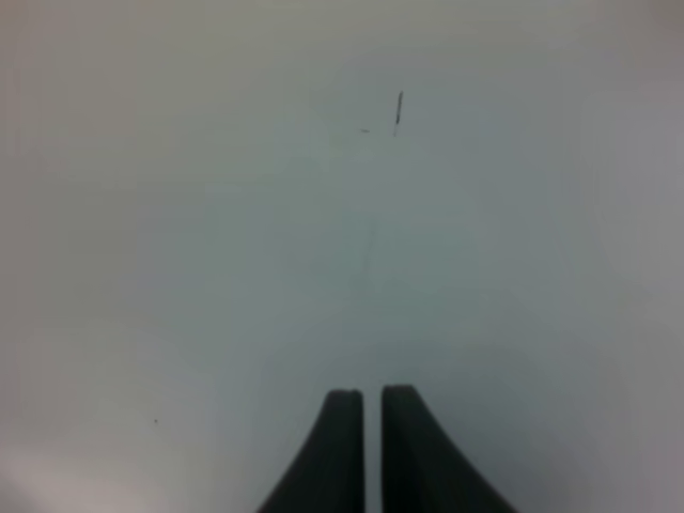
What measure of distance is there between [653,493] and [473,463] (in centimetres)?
9.7

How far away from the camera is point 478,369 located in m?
0.339

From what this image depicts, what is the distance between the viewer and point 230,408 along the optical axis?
0.310 metres

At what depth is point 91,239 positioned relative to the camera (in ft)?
1.066

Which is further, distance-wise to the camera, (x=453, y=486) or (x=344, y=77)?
(x=344, y=77)

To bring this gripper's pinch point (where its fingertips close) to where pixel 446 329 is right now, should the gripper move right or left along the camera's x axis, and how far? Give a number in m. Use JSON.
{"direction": "right", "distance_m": 0.051}

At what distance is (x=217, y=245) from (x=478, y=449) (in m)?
0.167

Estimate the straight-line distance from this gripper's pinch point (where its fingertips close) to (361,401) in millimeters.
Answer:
206

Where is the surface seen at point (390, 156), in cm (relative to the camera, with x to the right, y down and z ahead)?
(2.6, -5.8, 37.2)

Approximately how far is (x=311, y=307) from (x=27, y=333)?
13.4 cm

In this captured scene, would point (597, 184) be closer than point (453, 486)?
No

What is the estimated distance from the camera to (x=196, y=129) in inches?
13.99

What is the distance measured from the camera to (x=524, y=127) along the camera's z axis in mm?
396

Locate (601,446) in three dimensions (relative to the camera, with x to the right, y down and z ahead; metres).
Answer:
(0.132, 0.097, 0.338)

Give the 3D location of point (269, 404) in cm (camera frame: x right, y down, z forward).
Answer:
(-3.6, 7.1, 31.4)

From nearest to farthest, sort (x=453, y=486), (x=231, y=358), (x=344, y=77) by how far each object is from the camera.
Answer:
(x=453, y=486)
(x=231, y=358)
(x=344, y=77)

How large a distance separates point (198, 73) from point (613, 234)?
255 millimetres

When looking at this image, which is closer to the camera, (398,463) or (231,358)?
(398,463)

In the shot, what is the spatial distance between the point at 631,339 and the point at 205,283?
23.2 centimetres

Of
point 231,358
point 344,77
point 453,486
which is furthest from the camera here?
point 344,77

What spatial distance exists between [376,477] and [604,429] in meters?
0.124

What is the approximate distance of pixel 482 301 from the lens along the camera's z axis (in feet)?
1.156

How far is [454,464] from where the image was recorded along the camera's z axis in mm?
89

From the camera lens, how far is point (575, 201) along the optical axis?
1.262ft

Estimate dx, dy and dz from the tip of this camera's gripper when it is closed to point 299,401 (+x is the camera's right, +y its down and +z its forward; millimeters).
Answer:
(-24, 40, 197)

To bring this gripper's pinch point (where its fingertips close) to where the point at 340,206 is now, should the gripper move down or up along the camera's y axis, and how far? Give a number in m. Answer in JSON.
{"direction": "up", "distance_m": 0.058}

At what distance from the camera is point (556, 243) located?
0.373 m
